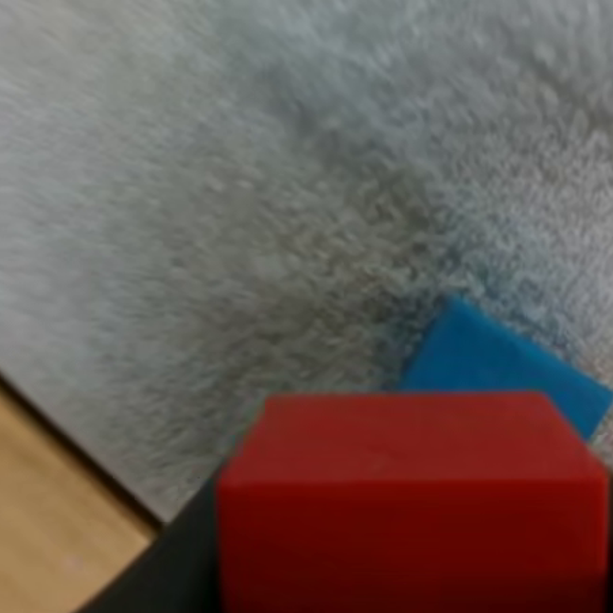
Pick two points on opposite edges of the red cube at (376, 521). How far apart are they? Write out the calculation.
Actual size ≈ 4.2 cm
Edge pixels: (219, 521), (608, 521)
Size in pixels = 608 - 219 = 389 px
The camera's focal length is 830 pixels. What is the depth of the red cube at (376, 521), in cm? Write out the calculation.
Distance from the camera = focal length × actual size / size in pixels = 830 × 4.2 / 389 = 9.0 cm
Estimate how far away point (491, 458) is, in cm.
9.6
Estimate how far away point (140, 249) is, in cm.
21.8
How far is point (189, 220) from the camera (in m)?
0.22
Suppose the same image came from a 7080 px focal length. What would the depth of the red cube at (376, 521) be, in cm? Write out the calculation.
Distance from the camera = focal length × actual size / size in pixels = 7080 × 4.2 / 389 = 76.4 cm
